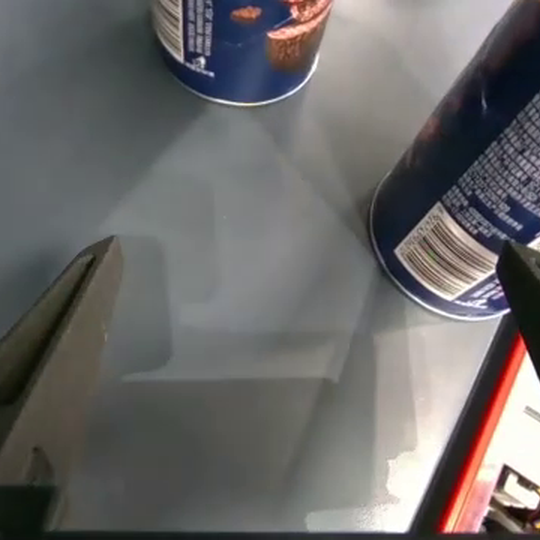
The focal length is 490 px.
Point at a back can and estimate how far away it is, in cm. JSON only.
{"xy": [240, 44], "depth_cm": 16.5}
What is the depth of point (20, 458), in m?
0.075
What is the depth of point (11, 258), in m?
0.163
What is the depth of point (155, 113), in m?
0.189
